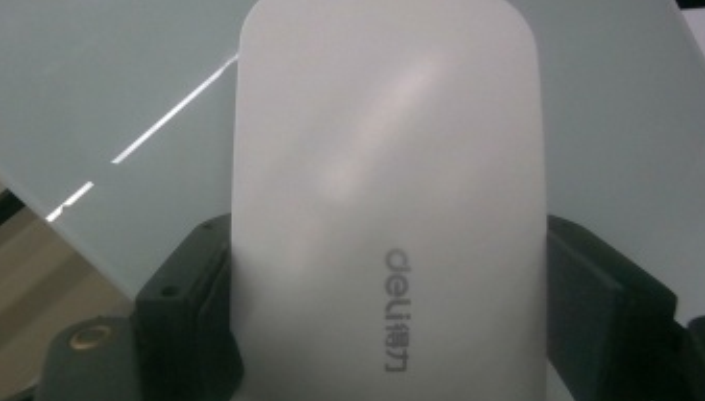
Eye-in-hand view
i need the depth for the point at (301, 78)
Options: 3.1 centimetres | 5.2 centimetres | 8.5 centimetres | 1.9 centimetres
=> 8.5 centimetres
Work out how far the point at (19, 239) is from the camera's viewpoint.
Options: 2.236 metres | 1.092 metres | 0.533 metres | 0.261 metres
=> 1.092 metres
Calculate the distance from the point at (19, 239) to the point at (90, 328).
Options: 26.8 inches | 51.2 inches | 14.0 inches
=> 51.2 inches
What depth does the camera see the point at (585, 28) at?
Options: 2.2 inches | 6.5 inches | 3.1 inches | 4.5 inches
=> 6.5 inches
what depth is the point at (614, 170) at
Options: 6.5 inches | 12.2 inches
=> 6.5 inches
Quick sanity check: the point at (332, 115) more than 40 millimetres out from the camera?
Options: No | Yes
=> Yes
